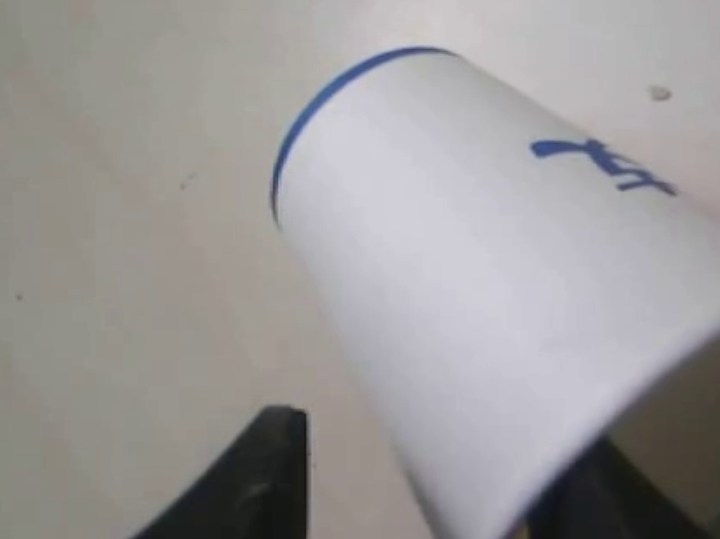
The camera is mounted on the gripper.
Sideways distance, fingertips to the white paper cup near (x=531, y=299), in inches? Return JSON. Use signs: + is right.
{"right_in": 0.5}
